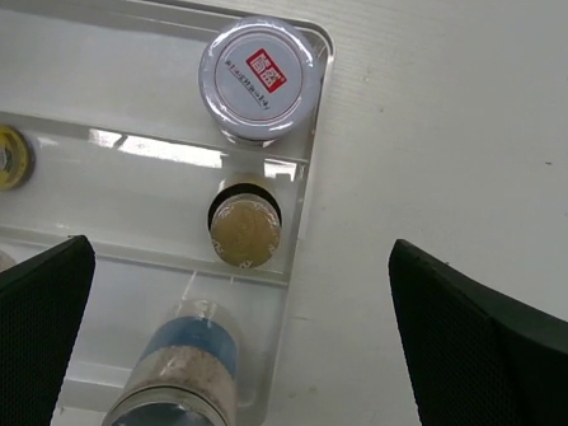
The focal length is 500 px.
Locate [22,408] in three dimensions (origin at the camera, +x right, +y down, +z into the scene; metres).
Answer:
(-0.057, 0.042, 0.106)

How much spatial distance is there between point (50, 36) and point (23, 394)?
0.957ft

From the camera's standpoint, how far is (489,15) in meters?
0.353

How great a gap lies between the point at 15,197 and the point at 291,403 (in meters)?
0.245

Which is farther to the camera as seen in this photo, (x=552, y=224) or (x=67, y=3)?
(x=552, y=224)

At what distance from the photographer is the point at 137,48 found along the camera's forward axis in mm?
332

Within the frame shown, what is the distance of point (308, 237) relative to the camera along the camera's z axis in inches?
14.08

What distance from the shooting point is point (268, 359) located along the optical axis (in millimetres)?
361

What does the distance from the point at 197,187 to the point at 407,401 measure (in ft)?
0.716

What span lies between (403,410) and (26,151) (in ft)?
1.057

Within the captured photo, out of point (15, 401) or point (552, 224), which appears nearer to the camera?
point (15, 401)

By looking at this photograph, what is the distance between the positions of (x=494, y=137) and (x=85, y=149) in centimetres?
28.9

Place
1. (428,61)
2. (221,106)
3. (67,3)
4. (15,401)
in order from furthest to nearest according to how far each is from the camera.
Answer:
(428,61) > (67,3) > (221,106) > (15,401)

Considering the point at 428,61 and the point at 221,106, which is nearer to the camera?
the point at 221,106

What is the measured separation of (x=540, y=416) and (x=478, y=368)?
0.020 meters

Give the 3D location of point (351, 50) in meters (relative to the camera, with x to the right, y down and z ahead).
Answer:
(0.047, -0.115, 0.348)

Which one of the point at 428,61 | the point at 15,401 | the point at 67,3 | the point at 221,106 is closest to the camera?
the point at 15,401

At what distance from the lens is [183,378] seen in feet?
0.736

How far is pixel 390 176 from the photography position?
14.08 inches

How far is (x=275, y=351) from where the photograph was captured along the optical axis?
14.20 inches

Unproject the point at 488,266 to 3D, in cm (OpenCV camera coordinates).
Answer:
(14.8, 3.8, 36.8)

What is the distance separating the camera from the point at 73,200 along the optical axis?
0.339 metres

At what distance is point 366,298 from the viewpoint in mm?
364
